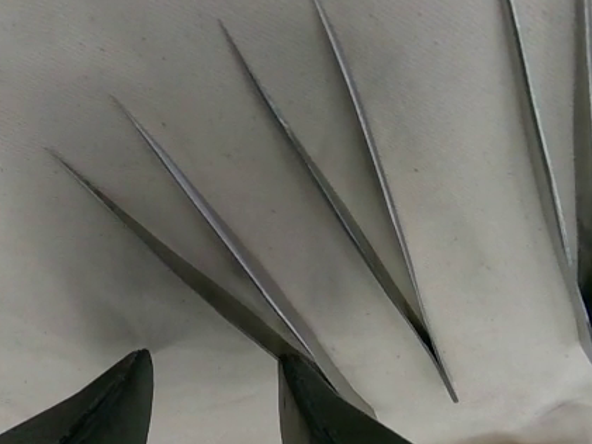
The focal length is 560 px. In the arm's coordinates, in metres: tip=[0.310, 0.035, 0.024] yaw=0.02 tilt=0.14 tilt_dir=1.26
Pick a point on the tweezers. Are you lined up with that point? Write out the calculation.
Tweezers: pixel (577, 264)
Where the gripper would land: (216, 340)
Error right in the image ~ 0.093 m
Error up in the image ~ 0.025 m
Image right, in the arm's axes = (cos(yaw), sin(yaw)) = (cos(0.02), sin(0.02)) = (1.000, 0.020)
Image up, in the arm's axes = (-sin(yaw), cos(yaw)) = (-0.020, 1.000)
Move = error right * image right + error up * image up = 0.093 * (1.000, 0.020) + 0.025 * (-0.020, 1.000) = (0.092, 0.027) m
Target = tip + move = (0.310, 0.035) + (0.092, 0.027) = (0.402, 0.062) m
Distance to move = sqrt(0.092**2 + 0.027**2) = 0.096 m
Lined up (within 0.02 m)? 0.096 >= 0.02, so no
